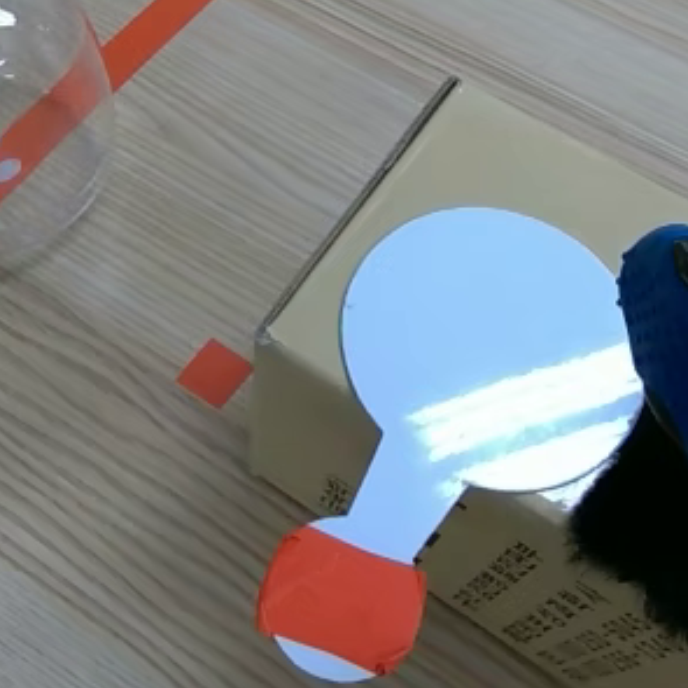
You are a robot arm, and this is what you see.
<question>How wide is the red-taped handle from the gripper's point of view?</question>
<answer>2.0 centimetres</answer>
<question>Tell me how long the red-taped handle is, end to end.</question>
<answer>3.1 centimetres</answer>
